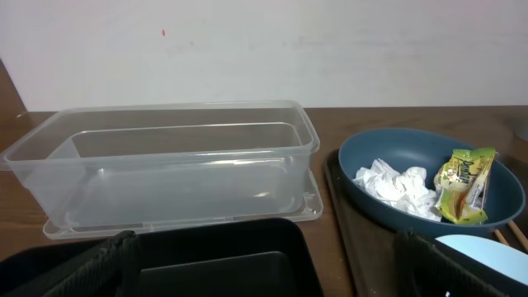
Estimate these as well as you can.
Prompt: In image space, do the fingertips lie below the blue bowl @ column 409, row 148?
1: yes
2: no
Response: 1

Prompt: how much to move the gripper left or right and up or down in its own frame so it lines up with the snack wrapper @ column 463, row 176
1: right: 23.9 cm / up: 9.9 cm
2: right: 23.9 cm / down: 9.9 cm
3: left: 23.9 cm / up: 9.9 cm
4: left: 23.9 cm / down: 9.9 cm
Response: 2

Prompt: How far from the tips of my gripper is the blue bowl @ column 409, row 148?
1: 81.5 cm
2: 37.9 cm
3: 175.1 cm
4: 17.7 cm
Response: 2

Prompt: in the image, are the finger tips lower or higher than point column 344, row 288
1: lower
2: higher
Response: 2

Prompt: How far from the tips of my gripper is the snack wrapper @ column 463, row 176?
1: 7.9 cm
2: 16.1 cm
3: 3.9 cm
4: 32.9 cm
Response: 4

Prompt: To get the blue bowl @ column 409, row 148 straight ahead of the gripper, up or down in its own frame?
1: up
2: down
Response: 2

